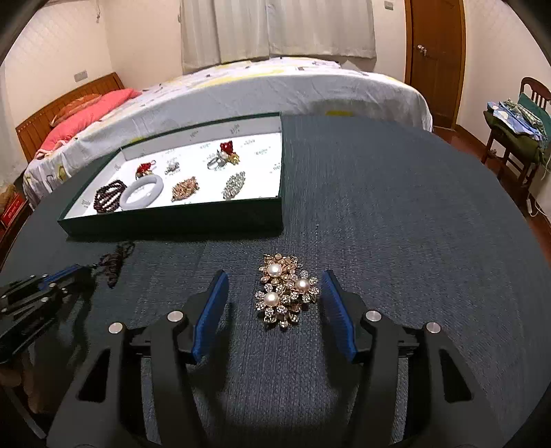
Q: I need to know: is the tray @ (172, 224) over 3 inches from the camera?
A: yep
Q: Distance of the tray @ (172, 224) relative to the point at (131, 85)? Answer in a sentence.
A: I get 94.9 inches.
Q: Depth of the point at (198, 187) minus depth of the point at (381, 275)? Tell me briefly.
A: Roughly 3.8 inches.
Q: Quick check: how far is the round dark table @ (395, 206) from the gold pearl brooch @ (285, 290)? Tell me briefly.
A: approx 5.6 inches
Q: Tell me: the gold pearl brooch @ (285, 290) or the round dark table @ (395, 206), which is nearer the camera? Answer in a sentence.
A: The gold pearl brooch is nearer the lens.
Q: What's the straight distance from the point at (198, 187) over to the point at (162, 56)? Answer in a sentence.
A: I'd say 83.9 inches.
